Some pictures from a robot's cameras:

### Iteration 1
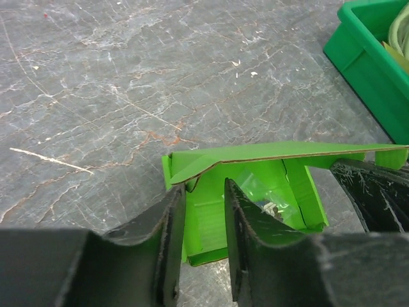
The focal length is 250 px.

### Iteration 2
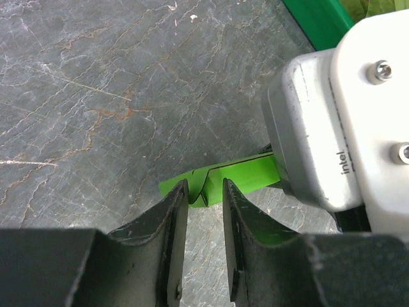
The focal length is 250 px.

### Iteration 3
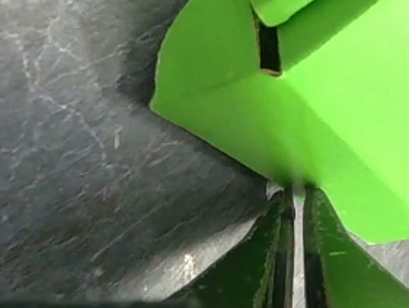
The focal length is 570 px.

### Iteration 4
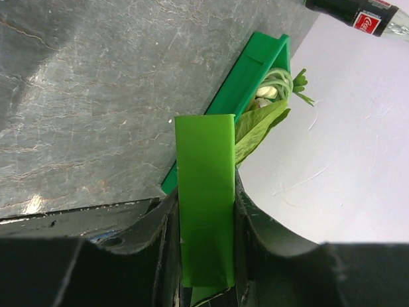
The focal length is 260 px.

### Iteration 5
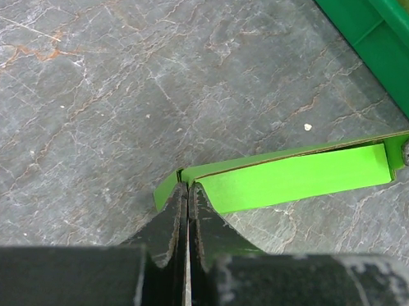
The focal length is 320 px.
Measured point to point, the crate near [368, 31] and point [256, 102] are 12.3 cm apart.
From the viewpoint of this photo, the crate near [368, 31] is 28.9 cm away.
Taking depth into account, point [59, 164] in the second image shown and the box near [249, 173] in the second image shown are 16.6 cm apart.
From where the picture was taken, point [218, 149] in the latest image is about 25.2 cm away.
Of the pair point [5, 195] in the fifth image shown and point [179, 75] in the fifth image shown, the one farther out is point [179, 75] in the fifth image shown.
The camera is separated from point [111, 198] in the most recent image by 22.1 cm.
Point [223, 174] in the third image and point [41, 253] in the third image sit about 4.4 cm from each other.
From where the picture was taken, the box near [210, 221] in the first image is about 21.5 cm away.
